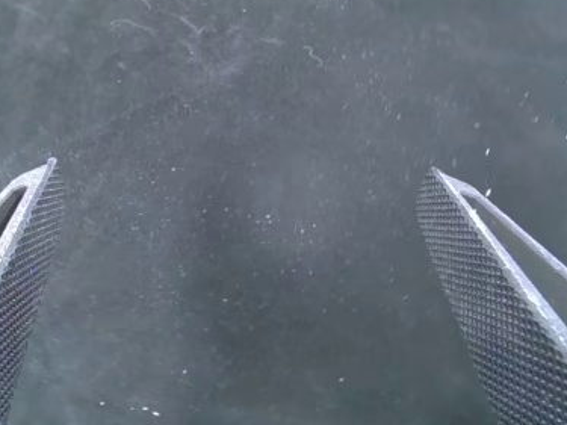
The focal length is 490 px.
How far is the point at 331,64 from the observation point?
0.252 metres

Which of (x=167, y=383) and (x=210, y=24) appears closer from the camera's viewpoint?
(x=167, y=383)

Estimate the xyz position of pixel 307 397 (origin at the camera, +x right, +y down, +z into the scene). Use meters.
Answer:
(0.008, 0.069, 0.189)

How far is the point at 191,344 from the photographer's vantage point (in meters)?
0.186

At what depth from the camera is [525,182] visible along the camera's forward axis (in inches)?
9.80

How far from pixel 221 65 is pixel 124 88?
49 mm

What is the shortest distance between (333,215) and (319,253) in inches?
0.74

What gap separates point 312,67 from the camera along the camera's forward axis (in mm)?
249

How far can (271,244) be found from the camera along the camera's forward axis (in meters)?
0.209

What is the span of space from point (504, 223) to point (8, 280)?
10.5cm

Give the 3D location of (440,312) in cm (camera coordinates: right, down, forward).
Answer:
(6.3, 4.1, 21.4)

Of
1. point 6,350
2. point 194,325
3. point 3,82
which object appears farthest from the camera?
point 3,82

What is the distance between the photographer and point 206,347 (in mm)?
187

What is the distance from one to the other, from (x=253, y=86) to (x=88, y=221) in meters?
0.101

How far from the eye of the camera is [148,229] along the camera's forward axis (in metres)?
0.199

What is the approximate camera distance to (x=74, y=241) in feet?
0.624

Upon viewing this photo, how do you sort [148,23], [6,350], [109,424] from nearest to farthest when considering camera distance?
[6,350]
[109,424]
[148,23]

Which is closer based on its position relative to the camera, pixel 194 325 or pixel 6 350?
pixel 6 350

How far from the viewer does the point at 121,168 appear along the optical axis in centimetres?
20.7

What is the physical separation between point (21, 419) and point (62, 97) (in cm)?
13.7

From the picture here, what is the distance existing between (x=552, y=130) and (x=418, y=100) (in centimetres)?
6.8

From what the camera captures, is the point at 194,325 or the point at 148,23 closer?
the point at 194,325

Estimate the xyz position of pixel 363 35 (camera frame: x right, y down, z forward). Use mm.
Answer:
(41, -92, 264)
